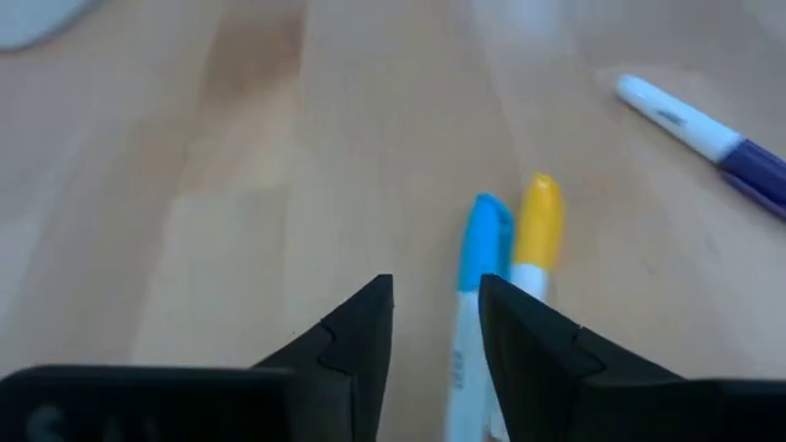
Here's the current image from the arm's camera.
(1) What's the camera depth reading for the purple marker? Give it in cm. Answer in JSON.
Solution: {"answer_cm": 14.5}
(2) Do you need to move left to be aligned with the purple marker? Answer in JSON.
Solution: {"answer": false}
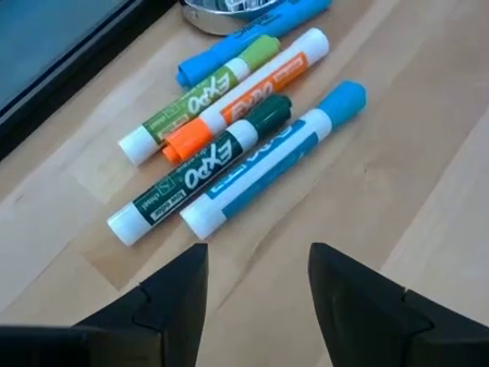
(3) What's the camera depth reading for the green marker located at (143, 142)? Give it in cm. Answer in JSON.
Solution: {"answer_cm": 20.5}
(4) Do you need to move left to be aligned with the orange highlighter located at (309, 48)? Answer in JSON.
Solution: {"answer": false}
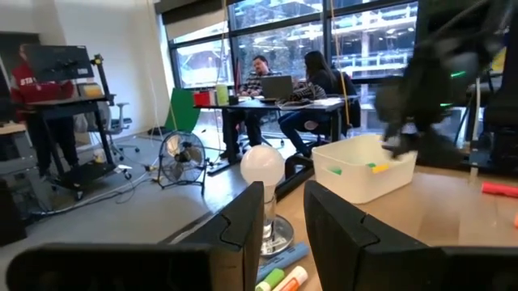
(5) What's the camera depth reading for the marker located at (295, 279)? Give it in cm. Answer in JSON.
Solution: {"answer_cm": 30.7}
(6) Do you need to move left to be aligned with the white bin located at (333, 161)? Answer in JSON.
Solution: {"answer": false}
